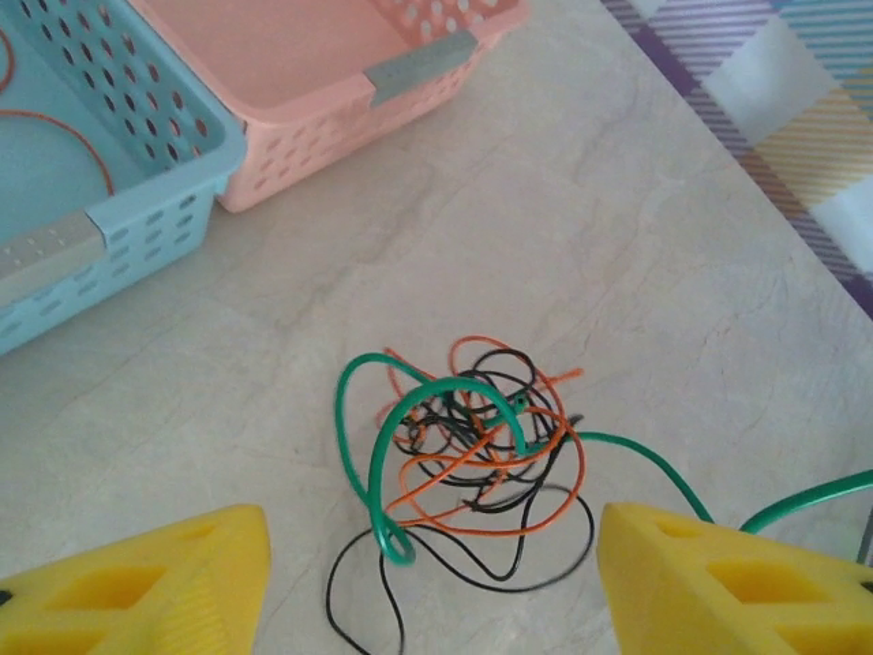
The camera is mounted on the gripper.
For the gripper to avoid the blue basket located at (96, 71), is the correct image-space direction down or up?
down

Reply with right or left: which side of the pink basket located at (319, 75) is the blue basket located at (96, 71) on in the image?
left

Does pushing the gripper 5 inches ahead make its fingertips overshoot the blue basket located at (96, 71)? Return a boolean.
false

